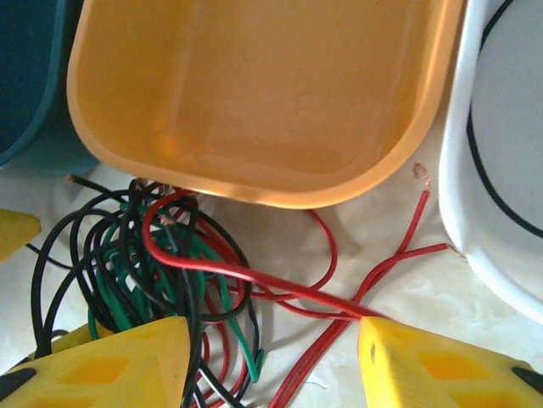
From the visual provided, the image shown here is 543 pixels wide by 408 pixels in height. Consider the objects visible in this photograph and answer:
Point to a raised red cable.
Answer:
[254, 276]

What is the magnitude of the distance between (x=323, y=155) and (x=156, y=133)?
0.100 metres

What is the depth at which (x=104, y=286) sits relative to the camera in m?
0.167

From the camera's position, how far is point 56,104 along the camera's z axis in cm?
16.1

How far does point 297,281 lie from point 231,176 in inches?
2.72

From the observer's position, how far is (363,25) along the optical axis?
18.4 centimetres

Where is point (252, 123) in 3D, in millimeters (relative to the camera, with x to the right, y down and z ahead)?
(-11, -49, 196)

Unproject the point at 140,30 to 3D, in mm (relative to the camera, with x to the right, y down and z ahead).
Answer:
(-72, -97, 181)

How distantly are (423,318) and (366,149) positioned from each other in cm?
8.9

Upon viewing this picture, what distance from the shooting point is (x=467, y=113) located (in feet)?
0.358

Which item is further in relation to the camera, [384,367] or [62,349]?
[62,349]

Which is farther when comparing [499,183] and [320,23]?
[320,23]

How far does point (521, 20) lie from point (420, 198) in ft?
0.327

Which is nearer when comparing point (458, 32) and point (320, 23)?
point (458, 32)

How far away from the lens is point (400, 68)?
0.571 feet

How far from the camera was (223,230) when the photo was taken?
7.28 inches

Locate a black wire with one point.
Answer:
[488,183]

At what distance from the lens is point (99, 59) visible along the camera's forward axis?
6.37 inches

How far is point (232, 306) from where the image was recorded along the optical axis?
0.186m
